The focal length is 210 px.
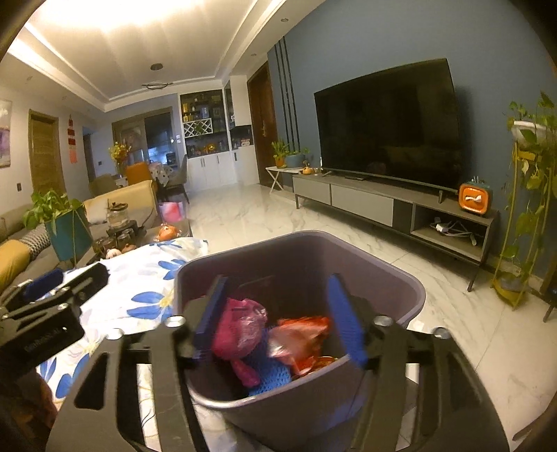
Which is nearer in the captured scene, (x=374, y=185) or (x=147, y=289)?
(x=147, y=289)

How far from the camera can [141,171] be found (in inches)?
99.54

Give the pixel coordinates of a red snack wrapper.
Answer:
(303, 334)

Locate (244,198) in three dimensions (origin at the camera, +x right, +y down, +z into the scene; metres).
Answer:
(-0.485, -0.450, 3.242)

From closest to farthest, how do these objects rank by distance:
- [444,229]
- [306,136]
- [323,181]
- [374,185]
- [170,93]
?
[444,229] < [374,185] < [323,181] < [306,136] < [170,93]

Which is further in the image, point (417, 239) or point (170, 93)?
point (170, 93)

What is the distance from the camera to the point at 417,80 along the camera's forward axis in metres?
0.877

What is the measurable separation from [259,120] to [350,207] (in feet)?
10.075

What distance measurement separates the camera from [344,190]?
1.576 m

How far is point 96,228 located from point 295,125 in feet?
8.467

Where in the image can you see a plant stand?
(527, 156)

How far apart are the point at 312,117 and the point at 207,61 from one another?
252.3 centimetres

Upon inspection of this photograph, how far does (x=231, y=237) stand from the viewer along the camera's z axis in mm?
1907

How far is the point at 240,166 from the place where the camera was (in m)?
4.362

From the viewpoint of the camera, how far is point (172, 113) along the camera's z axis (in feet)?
12.660

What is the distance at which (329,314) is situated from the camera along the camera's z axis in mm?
334

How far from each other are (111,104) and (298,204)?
15.025ft

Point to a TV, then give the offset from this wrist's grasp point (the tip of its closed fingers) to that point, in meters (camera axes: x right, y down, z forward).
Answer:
(386, 125), offset (0.782, -0.764, 1.134)

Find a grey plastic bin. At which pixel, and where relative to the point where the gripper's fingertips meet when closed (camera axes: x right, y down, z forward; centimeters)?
[400,289], offset (12.9, 2.8, 6.4)

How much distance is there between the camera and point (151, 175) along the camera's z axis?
8.766 ft

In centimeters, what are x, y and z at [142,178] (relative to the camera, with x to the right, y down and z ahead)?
(-187.8, -68.8, 254.8)

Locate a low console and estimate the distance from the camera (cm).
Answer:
[383,205], 124.9 cm

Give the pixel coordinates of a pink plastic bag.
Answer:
[240, 323]
